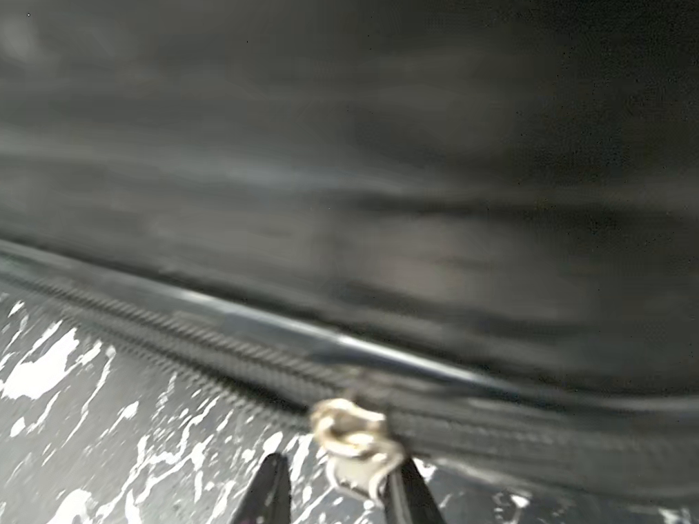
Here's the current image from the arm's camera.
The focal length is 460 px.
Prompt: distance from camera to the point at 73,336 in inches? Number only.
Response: 9.7

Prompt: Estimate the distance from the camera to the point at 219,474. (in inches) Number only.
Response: 7.5

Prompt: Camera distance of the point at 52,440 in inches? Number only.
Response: 8.7

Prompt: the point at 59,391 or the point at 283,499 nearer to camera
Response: point at 283,499

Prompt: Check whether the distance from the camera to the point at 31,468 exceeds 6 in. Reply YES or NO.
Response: YES.

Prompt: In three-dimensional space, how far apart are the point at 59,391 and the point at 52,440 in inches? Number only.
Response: 0.9

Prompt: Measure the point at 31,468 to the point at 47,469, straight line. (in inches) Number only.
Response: 0.4

